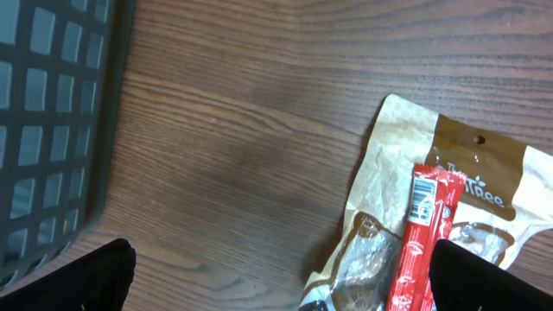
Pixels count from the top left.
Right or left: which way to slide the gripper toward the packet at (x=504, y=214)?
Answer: right
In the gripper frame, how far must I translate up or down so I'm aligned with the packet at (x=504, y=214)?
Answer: down: 5.6 cm
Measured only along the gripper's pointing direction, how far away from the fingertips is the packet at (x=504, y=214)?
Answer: 9.4 cm
